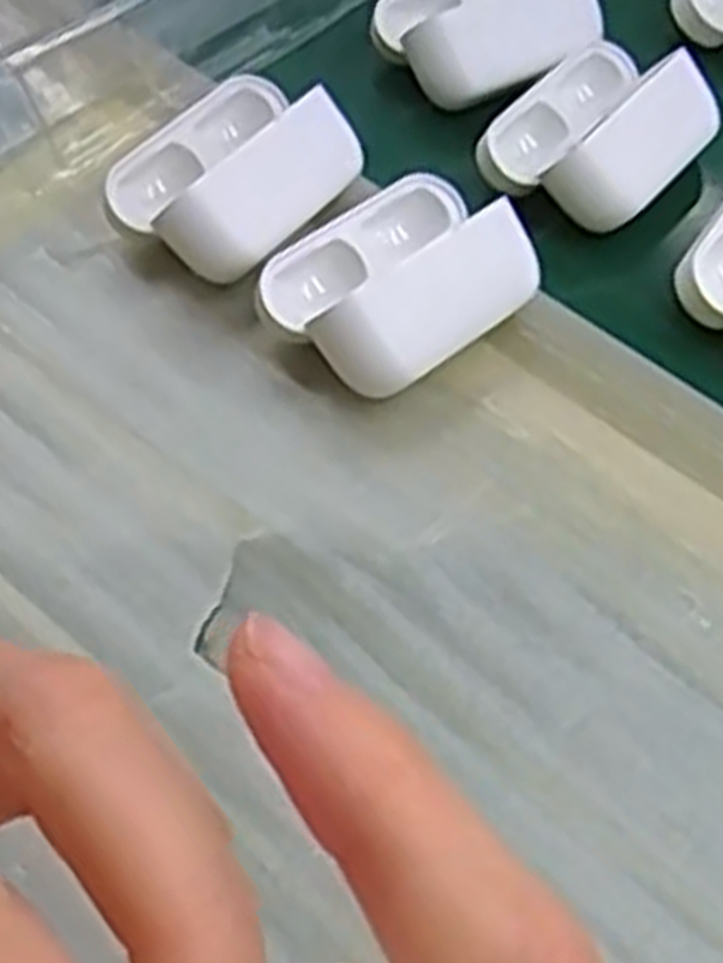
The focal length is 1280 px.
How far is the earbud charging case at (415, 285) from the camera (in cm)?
33.2
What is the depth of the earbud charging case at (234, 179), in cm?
35.9
